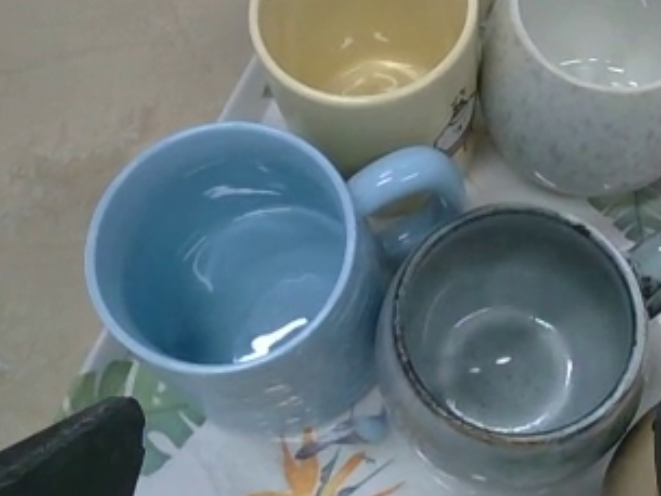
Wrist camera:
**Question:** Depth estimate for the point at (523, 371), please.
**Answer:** That's 32.9 cm.

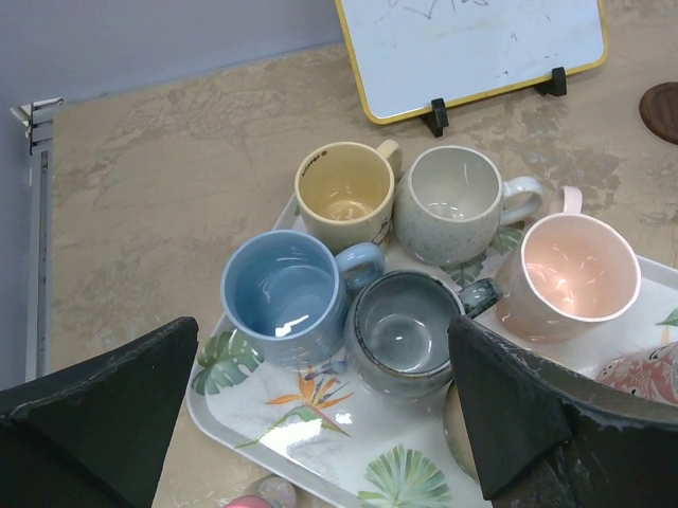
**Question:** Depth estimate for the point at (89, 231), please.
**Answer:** That's 44.1 cm.

